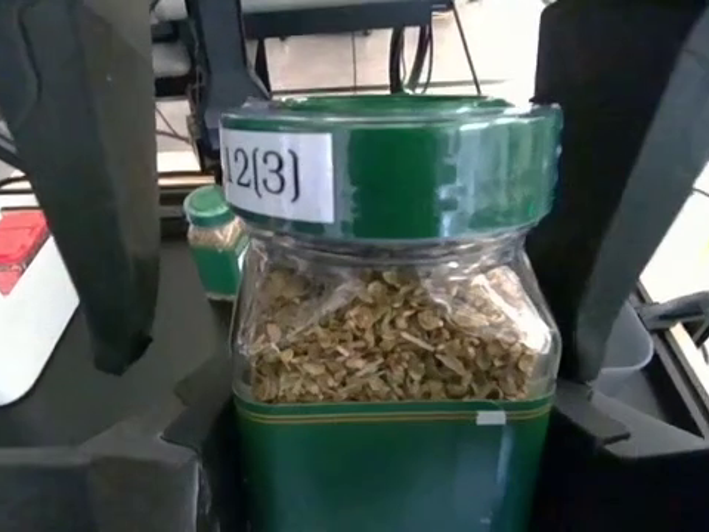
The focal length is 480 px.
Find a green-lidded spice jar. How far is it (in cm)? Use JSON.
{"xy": [392, 186], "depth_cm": 5.8}
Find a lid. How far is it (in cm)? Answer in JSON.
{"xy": [207, 212], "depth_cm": 40.1}
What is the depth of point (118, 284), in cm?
7.4
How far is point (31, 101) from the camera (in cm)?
6.3
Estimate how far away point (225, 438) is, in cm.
7.5
